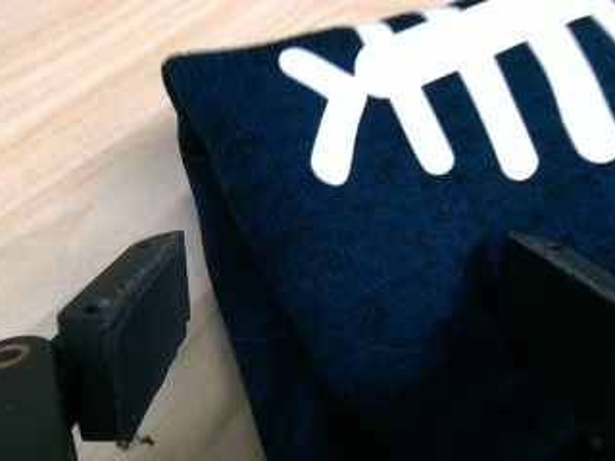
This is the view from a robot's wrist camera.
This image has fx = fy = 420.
Which is the closer of the two, the garment @ column 437, row 239 or the point at column 156, row 137? -> the garment @ column 437, row 239
please estimate depth for the point at column 408, row 387 -> 7.9 centimeters
Give the 3D distance separating the garment @ column 437, row 239 and the point at column 156, row 137. -> 9.2 centimeters
Quick one: depth of the point at column 433, row 367? -> 8.0 centimeters
How far off is the point at column 200, row 160 from whoever took this picture? -> 9.9 centimeters
For this image, determine the depth of the point at column 277, row 121. -> 9.7 centimeters
Could you work out the distance between the point at column 277, row 121 and the point at column 585, row 112? -> 7.7 centimeters
Please report the distance between the lens and the point at column 314, row 383. -> 8.5 centimeters
